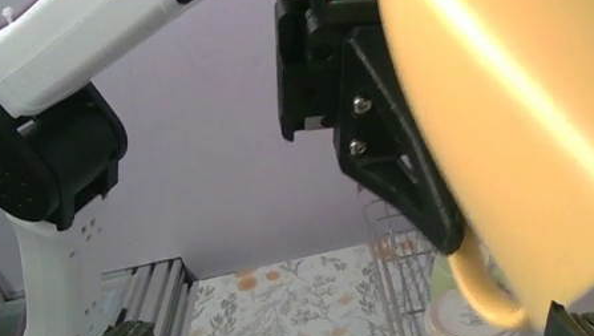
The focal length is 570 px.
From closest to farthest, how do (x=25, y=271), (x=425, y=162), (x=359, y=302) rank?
(x=425, y=162) < (x=25, y=271) < (x=359, y=302)

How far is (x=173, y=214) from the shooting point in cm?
91.0

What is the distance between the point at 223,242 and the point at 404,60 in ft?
2.67

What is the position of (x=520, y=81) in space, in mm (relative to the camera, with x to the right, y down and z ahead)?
(45, -17, 110)

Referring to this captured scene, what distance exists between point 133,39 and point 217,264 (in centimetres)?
64.7

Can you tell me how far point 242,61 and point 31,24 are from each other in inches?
17.24

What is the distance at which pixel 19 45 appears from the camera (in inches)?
15.07

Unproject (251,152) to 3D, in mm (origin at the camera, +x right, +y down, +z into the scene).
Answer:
(-64, -24, 860)

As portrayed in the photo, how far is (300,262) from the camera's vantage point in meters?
0.87

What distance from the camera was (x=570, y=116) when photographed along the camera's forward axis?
0.10m

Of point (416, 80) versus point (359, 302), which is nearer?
point (416, 80)

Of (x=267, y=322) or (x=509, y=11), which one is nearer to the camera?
(x=509, y=11)

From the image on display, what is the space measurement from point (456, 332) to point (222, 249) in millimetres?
526

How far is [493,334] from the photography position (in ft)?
1.52

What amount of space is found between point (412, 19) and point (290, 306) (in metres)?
0.68

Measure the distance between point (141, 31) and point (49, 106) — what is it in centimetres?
11.3

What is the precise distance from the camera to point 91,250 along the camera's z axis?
1.674 ft

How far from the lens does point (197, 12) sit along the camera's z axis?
0.77 meters

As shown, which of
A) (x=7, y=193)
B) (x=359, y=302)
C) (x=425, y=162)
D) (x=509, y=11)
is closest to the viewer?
(x=509, y=11)

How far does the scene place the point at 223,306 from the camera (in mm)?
820

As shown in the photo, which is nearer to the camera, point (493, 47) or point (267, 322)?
point (493, 47)

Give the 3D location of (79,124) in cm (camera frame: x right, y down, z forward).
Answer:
(-16.4, -3.4, 45.1)

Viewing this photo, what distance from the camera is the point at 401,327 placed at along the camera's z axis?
67.6 cm
